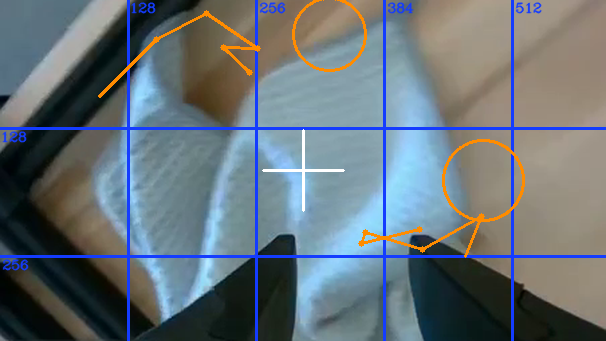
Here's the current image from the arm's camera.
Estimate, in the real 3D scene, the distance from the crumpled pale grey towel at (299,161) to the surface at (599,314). 20.4 cm
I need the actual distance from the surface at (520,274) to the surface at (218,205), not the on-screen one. 18.1 cm
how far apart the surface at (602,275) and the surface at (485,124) 11.5 cm
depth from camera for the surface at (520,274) 25.3 cm
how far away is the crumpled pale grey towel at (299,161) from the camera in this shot 22.0 cm
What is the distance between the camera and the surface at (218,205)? 22.7 cm
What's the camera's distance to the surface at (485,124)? 23.5 cm
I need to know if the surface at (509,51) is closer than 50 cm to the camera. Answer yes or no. yes
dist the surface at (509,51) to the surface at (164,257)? 21.7 cm
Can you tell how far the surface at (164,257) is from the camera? 24.4 cm
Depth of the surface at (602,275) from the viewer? 24.6 cm
